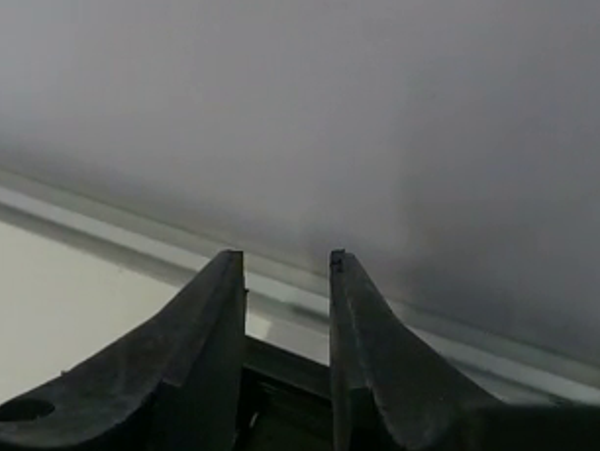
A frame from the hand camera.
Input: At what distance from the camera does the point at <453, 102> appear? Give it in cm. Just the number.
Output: 26.1
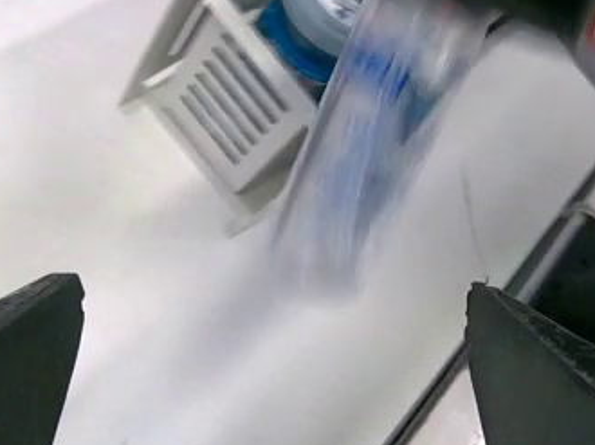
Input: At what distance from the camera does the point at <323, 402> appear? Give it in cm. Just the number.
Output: 42.7
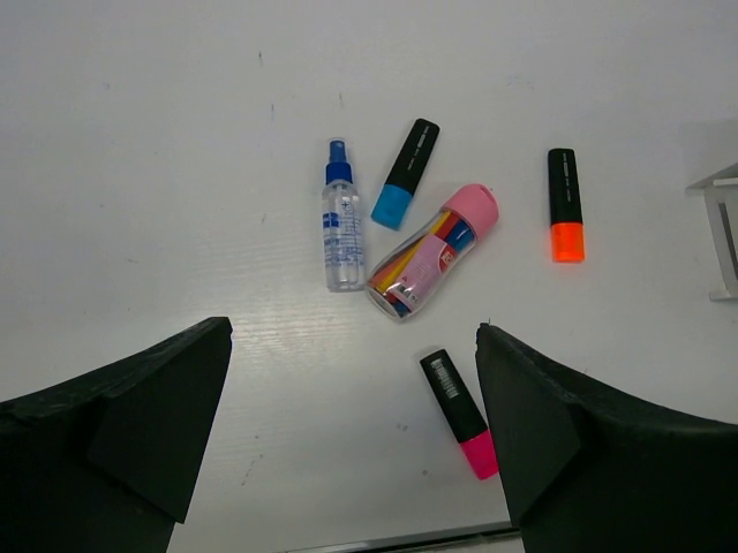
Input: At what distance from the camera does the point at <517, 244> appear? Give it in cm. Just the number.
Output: 40.1
